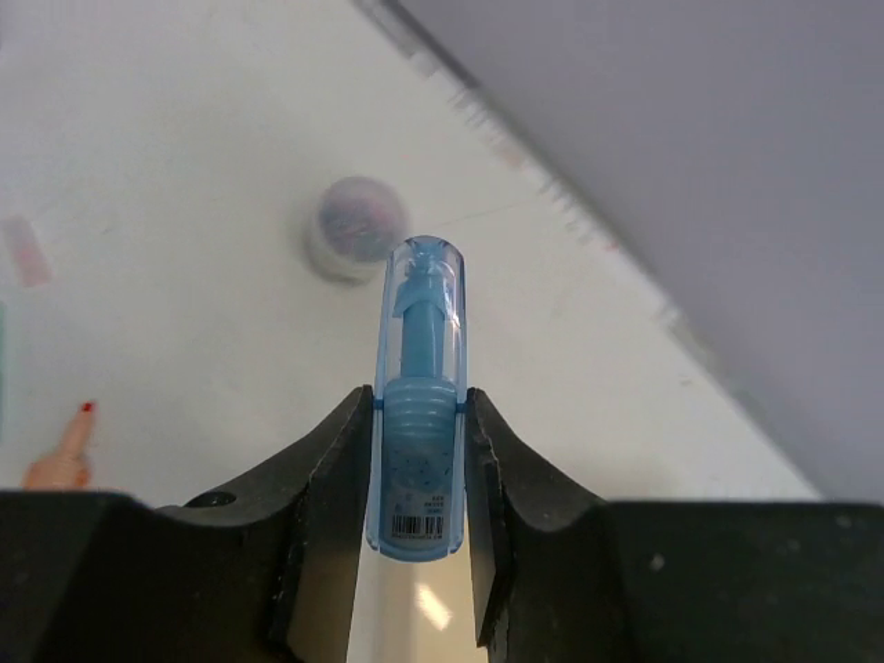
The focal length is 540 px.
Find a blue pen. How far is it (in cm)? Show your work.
Position in the image: (416, 493)
Opposite edges: (413, 561), (426, 237)
Span in pixels = sqrt((426 - 413)^2 + (561 - 237)^2) = 324 px
Physical span ≈ 8.3 cm
Depth = focal length * physical span / span in pixels = 540 * 8.3 / 324 = 13.8 cm
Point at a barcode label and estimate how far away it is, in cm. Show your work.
Position in the image: (406, 525)
Opposite edges: (392, 526), (442, 526)
Span in pixels = 442 - 392 = 50 px
Physical span ≈ 1.2 cm
Depth = focal length * physical span / span in pixels = 540 * 1.2 / 50 = 13.0 cm
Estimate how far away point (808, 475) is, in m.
0.509
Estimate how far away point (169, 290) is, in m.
0.332
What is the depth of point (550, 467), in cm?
9.2
